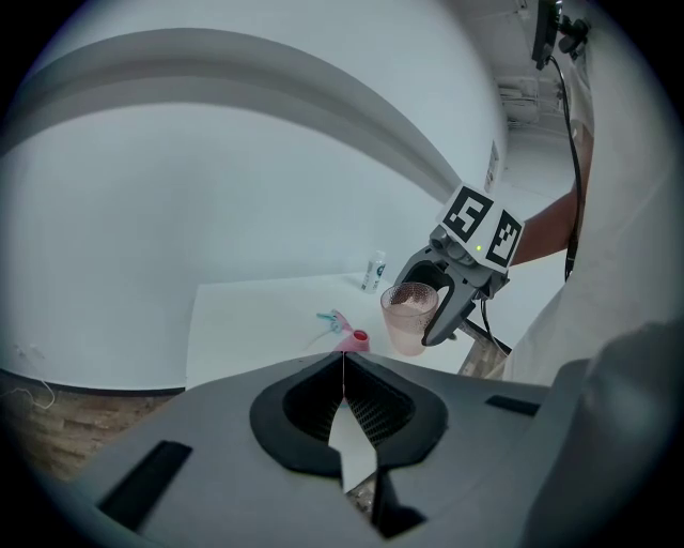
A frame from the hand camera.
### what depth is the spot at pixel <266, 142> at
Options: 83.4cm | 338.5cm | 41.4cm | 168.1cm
41.4cm

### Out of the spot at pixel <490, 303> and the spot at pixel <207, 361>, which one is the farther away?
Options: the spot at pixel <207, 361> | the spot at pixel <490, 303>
the spot at pixel <490, 303>

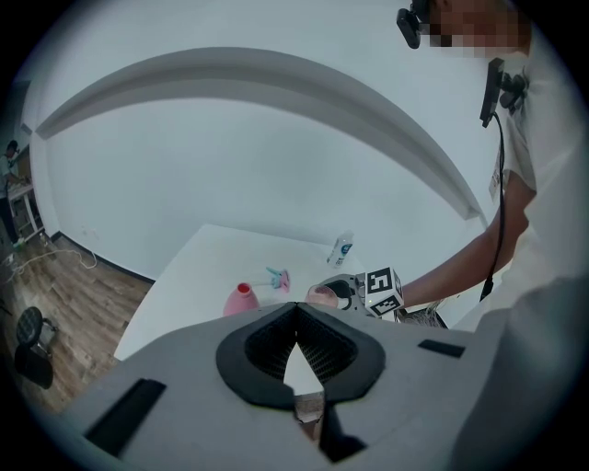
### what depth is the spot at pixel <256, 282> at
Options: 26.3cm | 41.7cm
41.7cm

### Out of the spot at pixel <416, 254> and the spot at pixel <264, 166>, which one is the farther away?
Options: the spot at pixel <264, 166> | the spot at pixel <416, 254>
the spot at pixel <416, 254>

